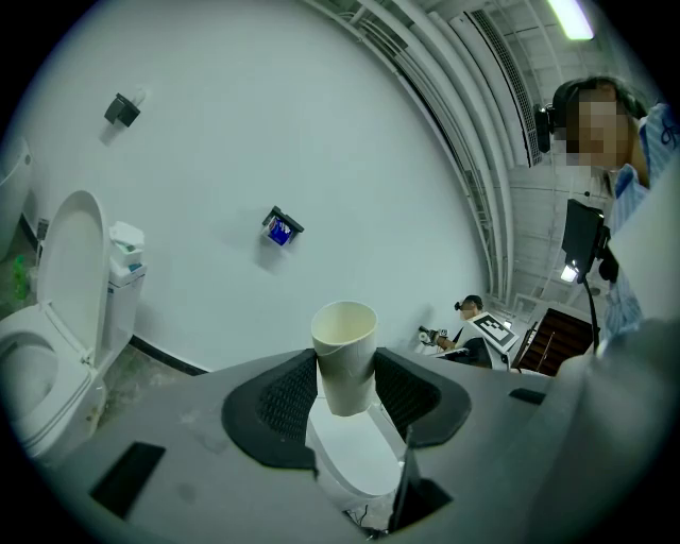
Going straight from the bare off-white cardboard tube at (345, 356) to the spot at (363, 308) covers 3 cm.
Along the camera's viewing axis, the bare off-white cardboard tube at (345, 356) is 10 cm out.
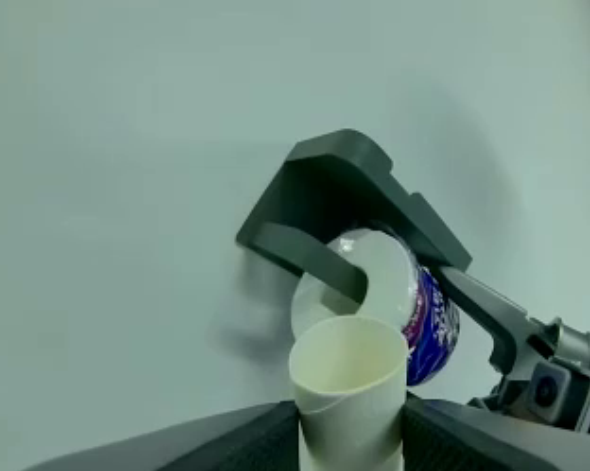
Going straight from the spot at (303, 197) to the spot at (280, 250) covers 8 cm.
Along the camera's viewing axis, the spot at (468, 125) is 32 cm out.
